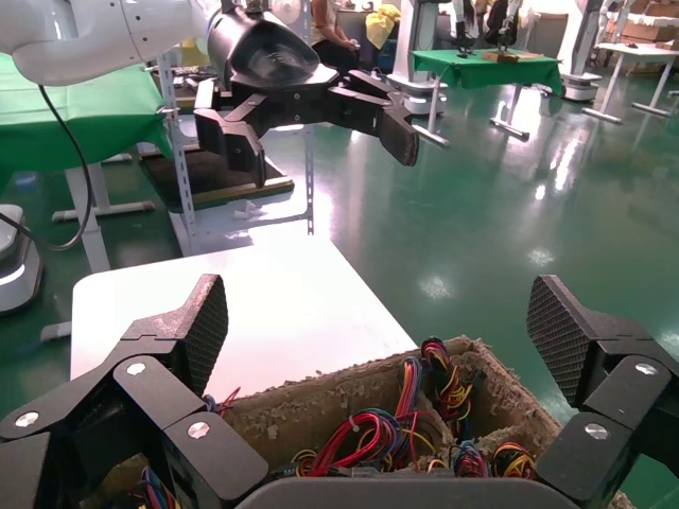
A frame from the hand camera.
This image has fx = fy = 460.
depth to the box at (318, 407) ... 44 centimetres
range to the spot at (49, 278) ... 208 centimetres
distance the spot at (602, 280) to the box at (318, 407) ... 199 centimetres
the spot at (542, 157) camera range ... 313 centimetres
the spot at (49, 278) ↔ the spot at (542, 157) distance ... 298 centimetres
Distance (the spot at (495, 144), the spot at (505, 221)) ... 111 centimetres
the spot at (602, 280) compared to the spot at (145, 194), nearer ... the spot at (602, 280)
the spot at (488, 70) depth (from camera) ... 315 centimetres
